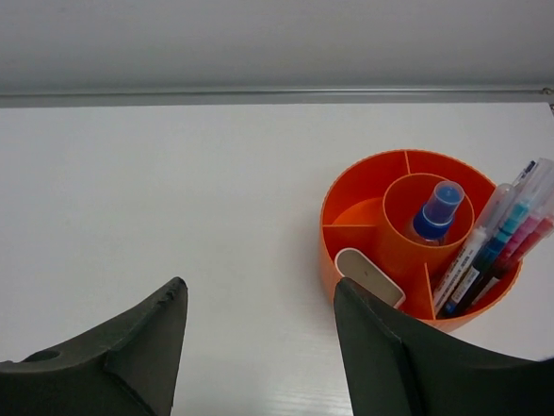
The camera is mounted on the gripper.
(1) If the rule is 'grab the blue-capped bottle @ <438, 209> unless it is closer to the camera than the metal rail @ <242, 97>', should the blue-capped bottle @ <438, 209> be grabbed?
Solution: no
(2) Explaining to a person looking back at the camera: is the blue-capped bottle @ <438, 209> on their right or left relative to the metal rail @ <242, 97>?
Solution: left
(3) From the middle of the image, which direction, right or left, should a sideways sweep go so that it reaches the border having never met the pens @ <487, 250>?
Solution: left
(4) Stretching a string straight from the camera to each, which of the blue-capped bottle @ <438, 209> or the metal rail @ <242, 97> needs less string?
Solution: the blue-capped bottle
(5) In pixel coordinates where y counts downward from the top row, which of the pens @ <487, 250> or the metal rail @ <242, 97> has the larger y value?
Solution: the pens
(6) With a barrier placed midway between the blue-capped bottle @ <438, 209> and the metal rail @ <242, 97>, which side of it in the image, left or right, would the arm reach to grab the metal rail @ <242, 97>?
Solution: left
